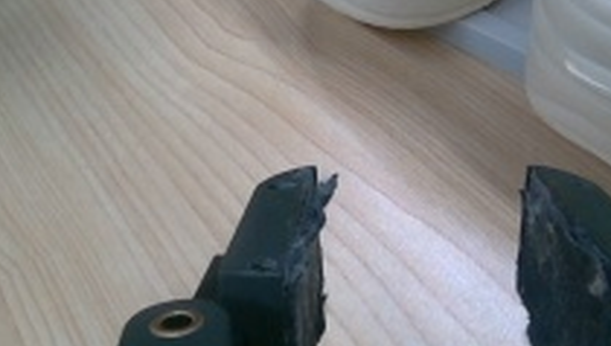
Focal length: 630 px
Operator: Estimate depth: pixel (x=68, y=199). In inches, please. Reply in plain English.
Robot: The camera sees pixel (x=68, y=199) at a depth of 9.1 in.
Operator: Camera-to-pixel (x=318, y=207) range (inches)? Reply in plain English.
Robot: In camera coordinates, pixel (x=318, y=207) has a depth of 3.7 in.
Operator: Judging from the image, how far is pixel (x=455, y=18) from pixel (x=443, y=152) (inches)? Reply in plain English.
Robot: The distance from pixel (x=455, y=18) to pixel (x=443, y=152) is 1.8 in.
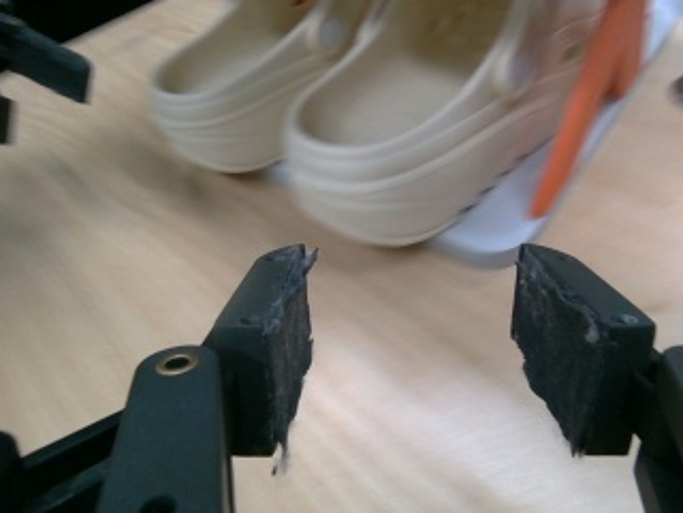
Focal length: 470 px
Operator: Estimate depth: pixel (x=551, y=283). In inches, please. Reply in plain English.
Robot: The camera sees pixel (x=551, y=283) at a depth of 3.3 in.
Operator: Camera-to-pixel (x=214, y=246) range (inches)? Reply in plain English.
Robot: In camera coordinates, pixel (x=214, y=246) has a depth of 10.3 in.
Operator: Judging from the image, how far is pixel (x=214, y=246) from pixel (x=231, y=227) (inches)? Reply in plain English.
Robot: The distance from pixel (x=214, y=246) to pixel (x=231, y=227) is 0.6 in.
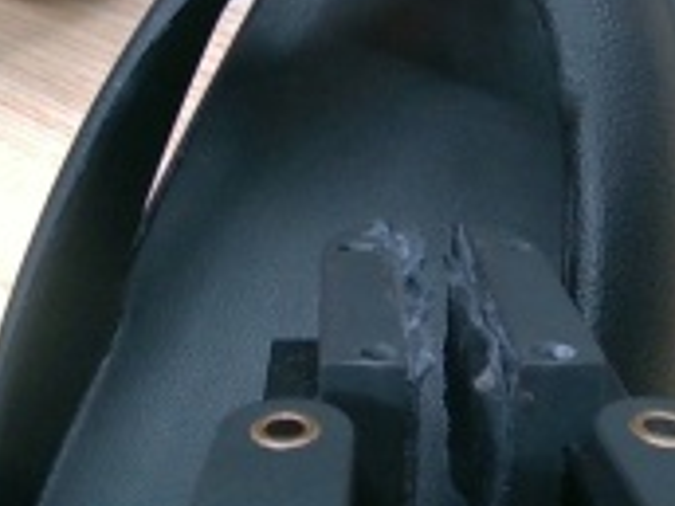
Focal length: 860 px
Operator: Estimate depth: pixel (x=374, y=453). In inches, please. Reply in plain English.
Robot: The camera sees pixel (x=374, y=453) at a depth of 3.0 in.
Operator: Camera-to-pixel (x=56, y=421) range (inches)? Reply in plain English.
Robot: In camera coordinates, pixel (x=56, y=421) has a depth of 6.2 in.
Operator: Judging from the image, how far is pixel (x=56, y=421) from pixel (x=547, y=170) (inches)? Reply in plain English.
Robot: The distance from pixel (x=56, y=421) to pixel (x=547, y=170) is 3.9 in.
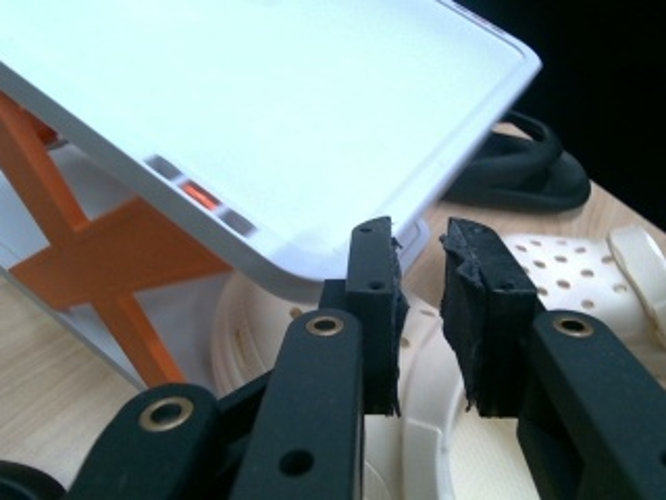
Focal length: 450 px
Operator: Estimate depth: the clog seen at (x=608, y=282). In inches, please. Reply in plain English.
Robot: The camera sees the clog seen at (x=608, y=282) at a depth of 11.9 in.
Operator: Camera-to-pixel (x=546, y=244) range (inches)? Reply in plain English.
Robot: In camera coordinates, pixel (x=546, y=244) has a depth of 13.0 in.
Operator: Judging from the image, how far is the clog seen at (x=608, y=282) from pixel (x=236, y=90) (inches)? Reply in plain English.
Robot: The distance from the clog seen at (x=608, y=282) to pixel (x=236, y=90) is 11.0 in.
